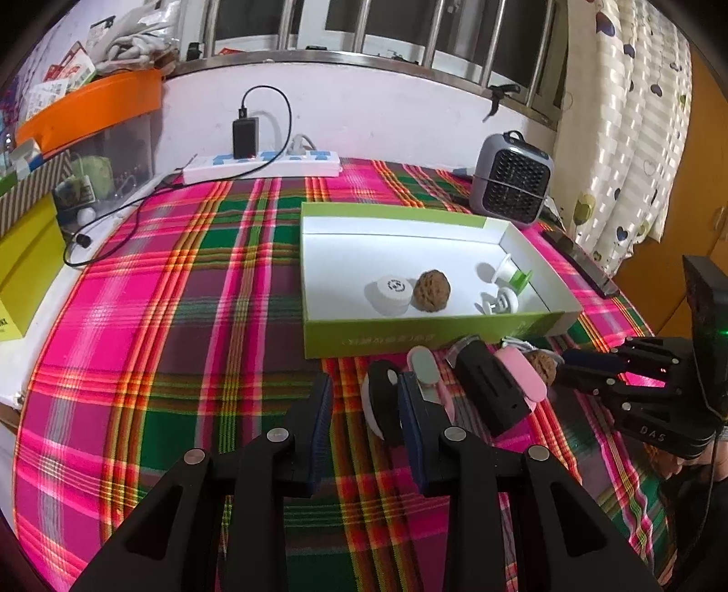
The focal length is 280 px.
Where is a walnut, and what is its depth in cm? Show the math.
Position in the image: (433, 286)
Edges: (415, 285), (449, 296)
Span in pixels = √((449 - 415)² + (296 - 285)²) = 36 px
Real span ≈ 2.6 cm
Distance = focal length × real span / span in pixels = 280 × 2.6 / 36 = 20.2 cm
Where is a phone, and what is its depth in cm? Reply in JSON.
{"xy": [562, 243], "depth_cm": 36.5}
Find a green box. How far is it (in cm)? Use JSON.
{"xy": [352, 245], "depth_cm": 25.8}
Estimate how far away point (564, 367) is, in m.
0.163
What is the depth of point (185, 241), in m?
0.234
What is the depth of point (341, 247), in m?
0.252
